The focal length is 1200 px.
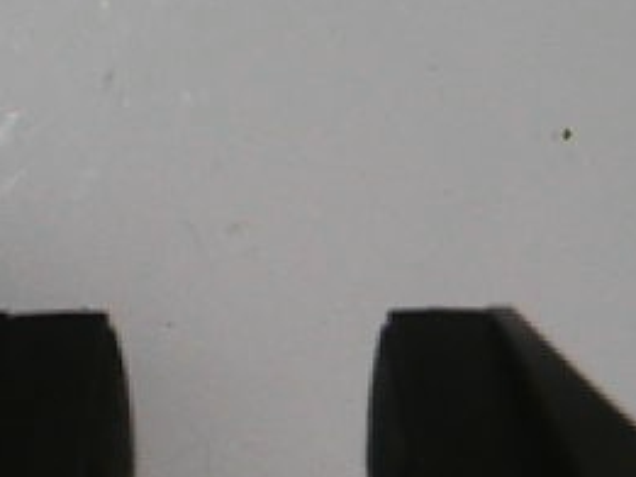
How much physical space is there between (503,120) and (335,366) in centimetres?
10.2

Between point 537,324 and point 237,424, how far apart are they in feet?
0.319

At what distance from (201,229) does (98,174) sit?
36mm

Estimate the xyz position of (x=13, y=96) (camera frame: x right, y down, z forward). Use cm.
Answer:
(-9.5, -4.4, 36.6)

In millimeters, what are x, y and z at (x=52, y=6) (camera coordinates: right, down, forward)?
(-86, -75, 380)

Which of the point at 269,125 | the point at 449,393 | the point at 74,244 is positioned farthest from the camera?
the point at 269,125

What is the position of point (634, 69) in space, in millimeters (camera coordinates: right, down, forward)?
(108, -58, 416)

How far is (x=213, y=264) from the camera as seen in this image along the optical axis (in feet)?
1.187

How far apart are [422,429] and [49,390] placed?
3.0 cm

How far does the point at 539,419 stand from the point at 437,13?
32.3cm

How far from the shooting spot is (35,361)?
0.101 m

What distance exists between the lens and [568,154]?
1.308 ft

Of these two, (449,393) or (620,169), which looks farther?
(620,169)

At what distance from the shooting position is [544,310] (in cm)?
37.9

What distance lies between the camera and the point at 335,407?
355mm

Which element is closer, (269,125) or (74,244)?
(74,244)

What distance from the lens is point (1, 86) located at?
0.367 metres

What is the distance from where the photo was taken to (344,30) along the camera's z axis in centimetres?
39.8

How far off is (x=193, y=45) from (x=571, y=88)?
0.419 feet

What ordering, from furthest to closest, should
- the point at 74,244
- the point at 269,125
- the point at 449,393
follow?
the point at 269,125
the point at 74,244
the point at 449,393

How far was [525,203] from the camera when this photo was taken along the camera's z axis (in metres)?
0.390

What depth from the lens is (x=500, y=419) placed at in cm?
10.2

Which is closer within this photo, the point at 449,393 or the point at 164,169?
the point at 449,393
